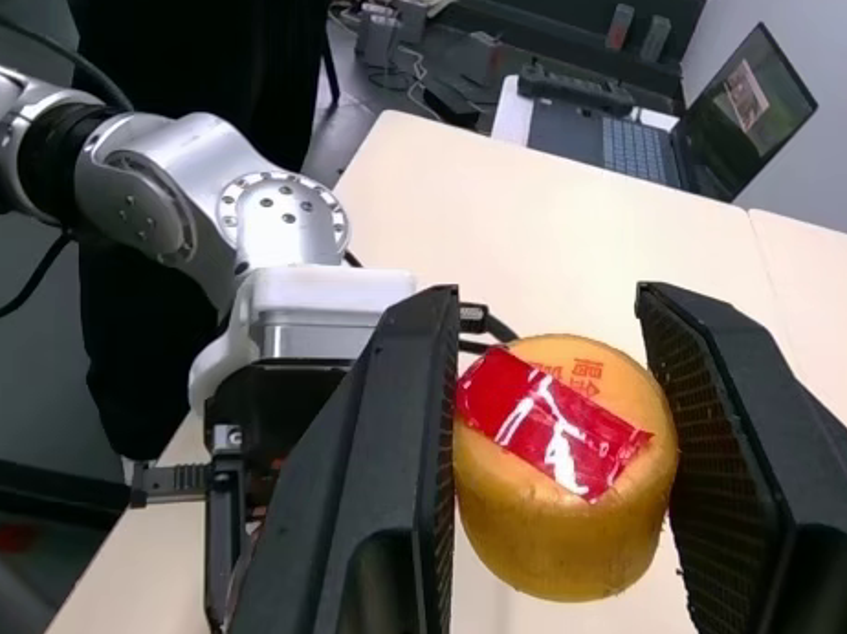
If you cut the photo in half but wanted to keep the laptop, which half would you keep, right or left?
A) right B) left
A) right
Imagine wiping the image blank with a sideways stroke beginning at the right border. Does the laptop vanish ahead of the centre point?
A) yes B) no
A) yes
